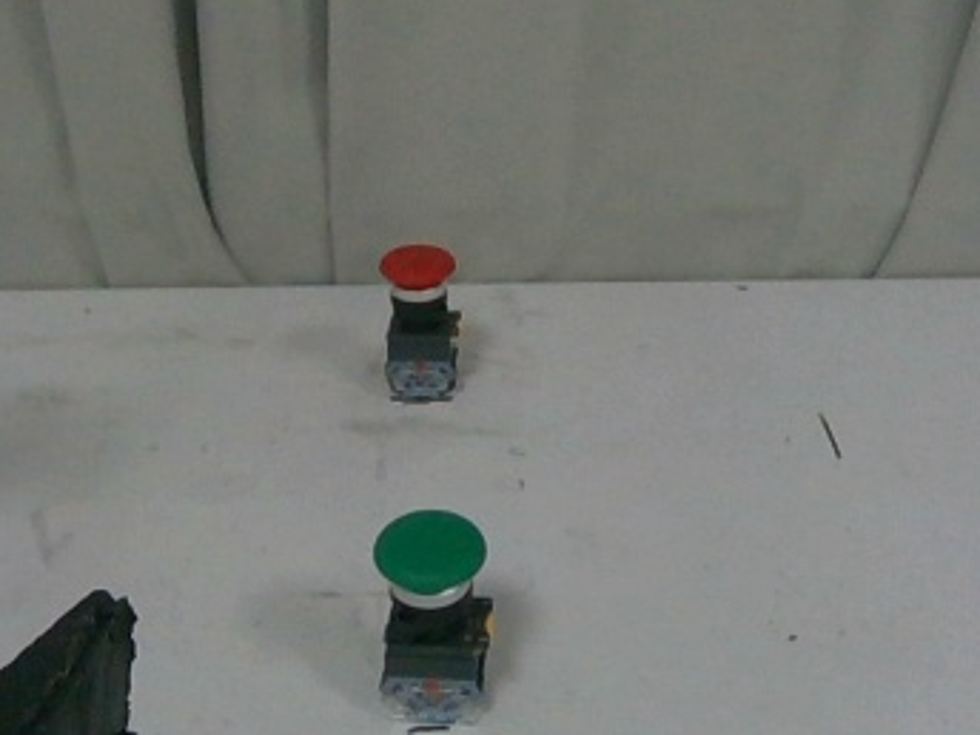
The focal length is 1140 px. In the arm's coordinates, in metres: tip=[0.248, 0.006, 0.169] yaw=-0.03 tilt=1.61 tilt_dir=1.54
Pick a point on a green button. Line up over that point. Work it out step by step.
Green button: pixel (428, 554)
Spot straight below the gripper: below the image
Error right in the image ≈ -0.021 m
Error up in the image ≈ 0.228 m
Image right, in the arm's axes = (cos(yaw), sin(yaw)) = (cos(-0.03), sin(-0.03)) = (1.000, -0.030)
Image up, in the arm's axes = (-sin(yaw), cos(yaw)) = (0.030, 1.000)
Move = error right × image right + error up × image up = -0.021 × (1.000, -0.030) + 0.228 × (0.030, 1.000) = (-0.014, 0.229) m
Goal = tip + move = (0.248, 0.006) + (-0.014, 0.229) = (0.234, 0.235) m
Length of the move = √((-0.014)² + 0.229²) = 0.229 m
Lined up before moving (within 0.02 m)? 0.229 ≥ 0.02, so no
